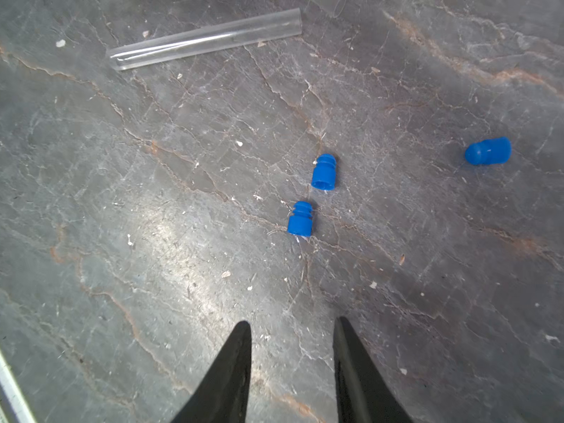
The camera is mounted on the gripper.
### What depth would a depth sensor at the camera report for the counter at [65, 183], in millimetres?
186 mm

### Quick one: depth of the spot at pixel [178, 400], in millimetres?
164 mm

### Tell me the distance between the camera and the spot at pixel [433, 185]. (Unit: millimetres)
162 mm

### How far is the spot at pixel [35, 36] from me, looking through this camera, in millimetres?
201 mm

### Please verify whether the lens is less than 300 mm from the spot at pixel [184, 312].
yes

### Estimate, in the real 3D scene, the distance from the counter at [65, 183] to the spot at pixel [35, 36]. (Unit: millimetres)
126 mm

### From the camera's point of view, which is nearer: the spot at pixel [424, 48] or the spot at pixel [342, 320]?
the spot at pixel [342, 320]

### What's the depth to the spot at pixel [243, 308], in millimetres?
166 mm

